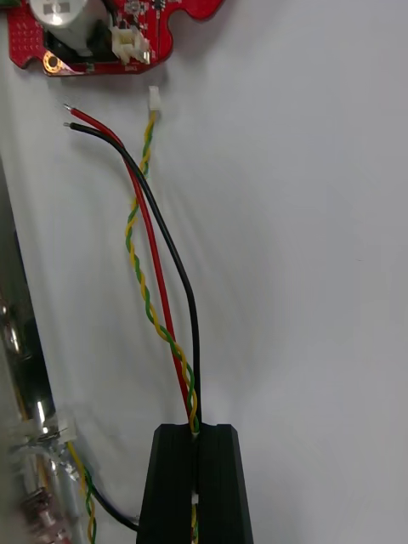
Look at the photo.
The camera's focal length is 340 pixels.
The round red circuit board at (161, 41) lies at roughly 9.2 cm from the camera.
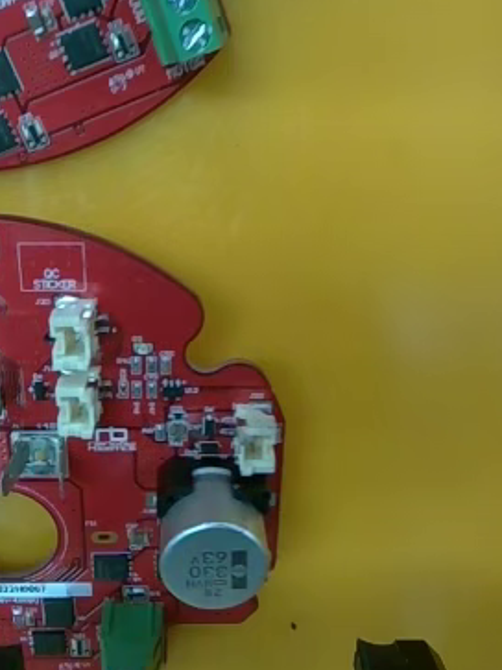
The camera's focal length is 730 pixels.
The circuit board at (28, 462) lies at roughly 11.4 cm from the camera.
